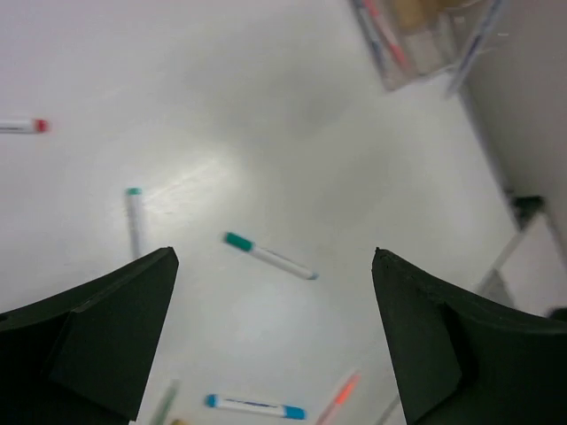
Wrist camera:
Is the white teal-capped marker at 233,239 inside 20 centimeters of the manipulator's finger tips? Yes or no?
No.
